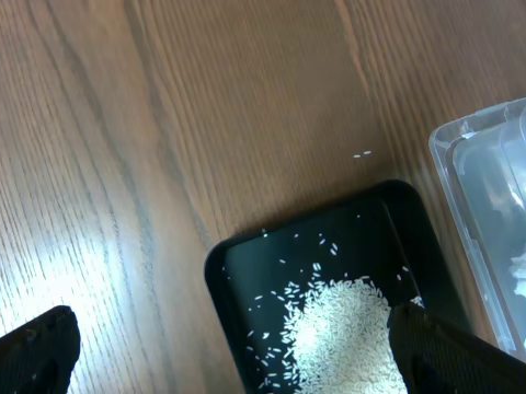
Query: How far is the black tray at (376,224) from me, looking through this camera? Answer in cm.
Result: 32.1 centimeters
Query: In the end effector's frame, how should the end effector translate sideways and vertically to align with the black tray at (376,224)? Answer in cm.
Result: Right by 13.1 centimeters / down by 9.1 centimeters
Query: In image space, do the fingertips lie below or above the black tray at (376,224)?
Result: Below
